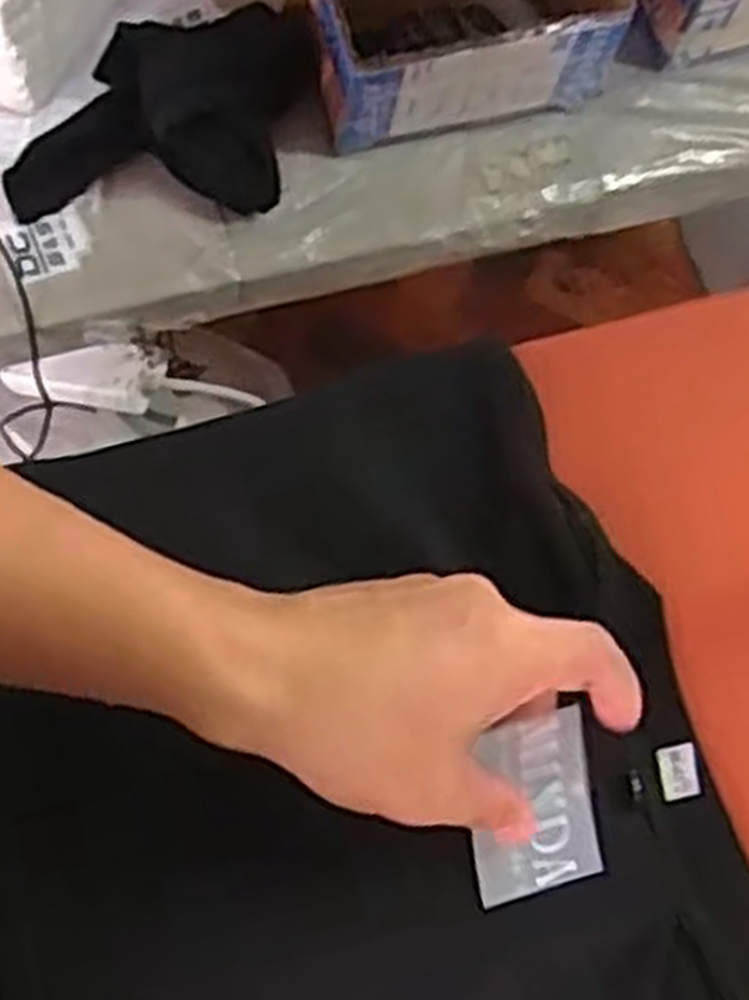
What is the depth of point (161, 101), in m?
0.617
